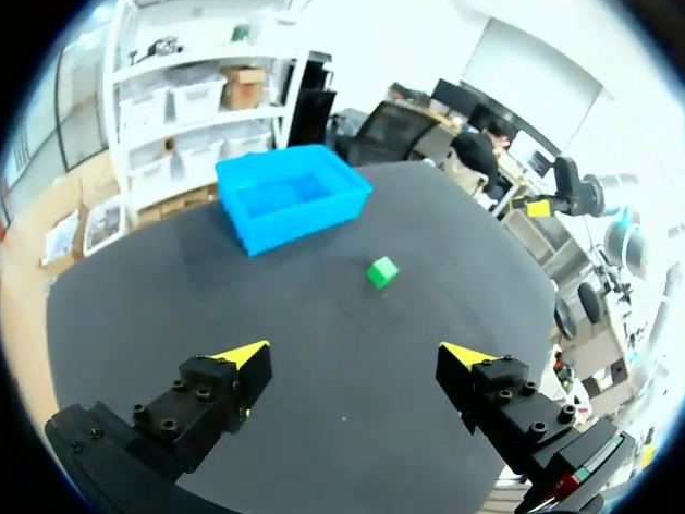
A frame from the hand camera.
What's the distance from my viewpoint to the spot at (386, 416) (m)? 0.222
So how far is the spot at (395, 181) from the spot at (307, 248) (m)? 0.361
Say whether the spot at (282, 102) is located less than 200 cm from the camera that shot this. Yes
